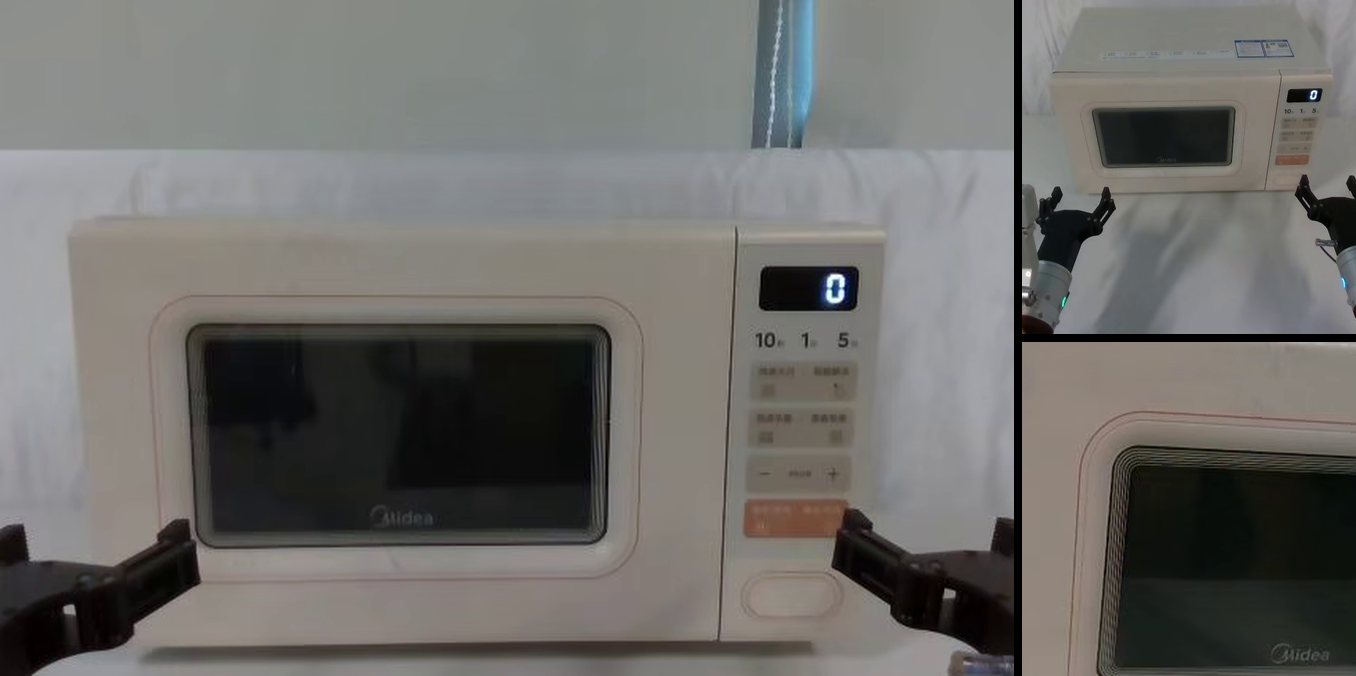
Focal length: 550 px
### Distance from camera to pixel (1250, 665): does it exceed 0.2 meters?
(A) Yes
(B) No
(A) Yes

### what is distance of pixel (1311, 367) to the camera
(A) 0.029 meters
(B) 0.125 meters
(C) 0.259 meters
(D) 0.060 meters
(C) 0.259 meters

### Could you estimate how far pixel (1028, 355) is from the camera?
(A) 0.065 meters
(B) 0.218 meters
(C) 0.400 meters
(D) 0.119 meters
(B) 0.218 meters

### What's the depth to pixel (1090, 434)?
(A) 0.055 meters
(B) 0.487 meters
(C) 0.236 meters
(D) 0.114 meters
(C) 0.236 meters

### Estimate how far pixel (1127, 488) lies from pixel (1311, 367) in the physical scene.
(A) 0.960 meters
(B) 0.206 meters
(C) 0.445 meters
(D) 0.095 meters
(D) 0.095 meters

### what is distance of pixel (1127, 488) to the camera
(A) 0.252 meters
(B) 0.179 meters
(A) 0.252 meters

